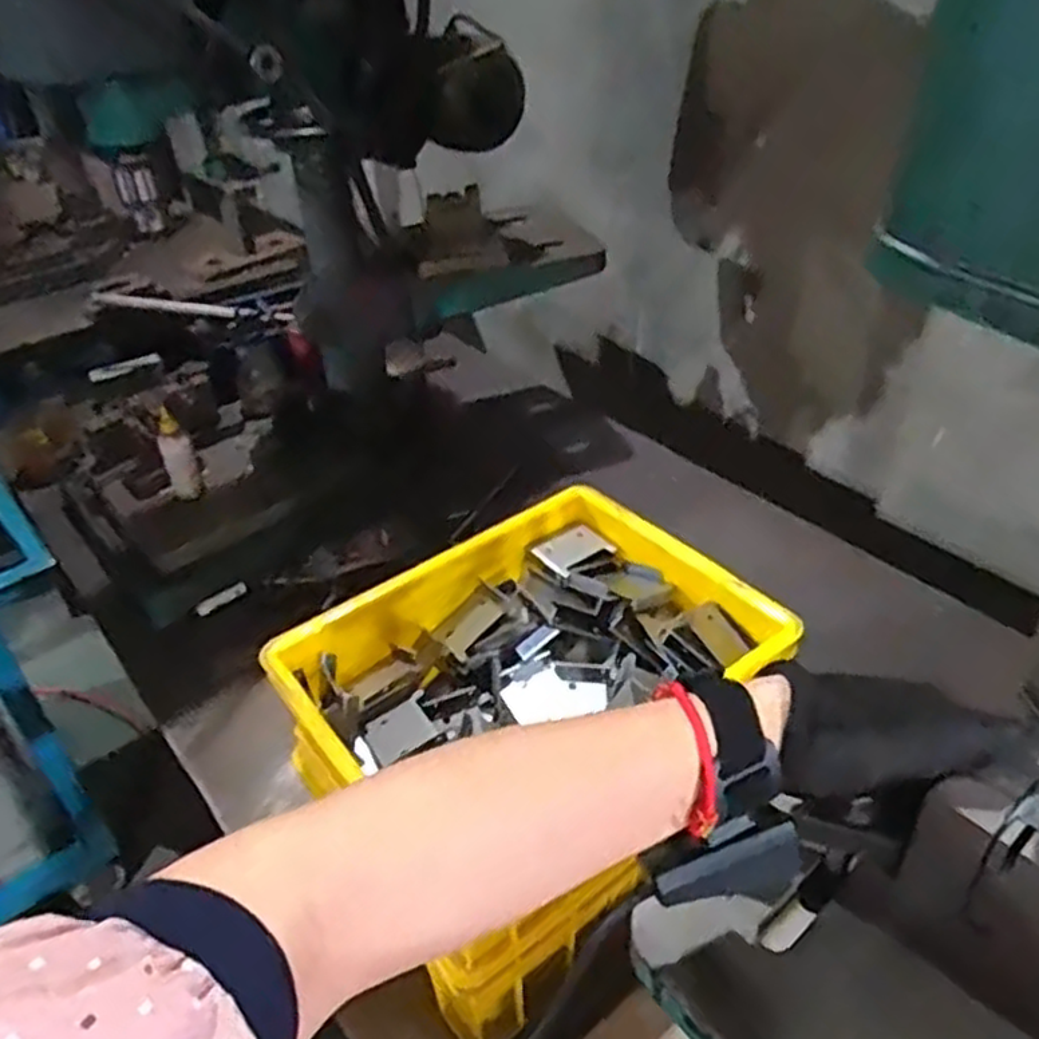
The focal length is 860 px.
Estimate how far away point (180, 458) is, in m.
1.088
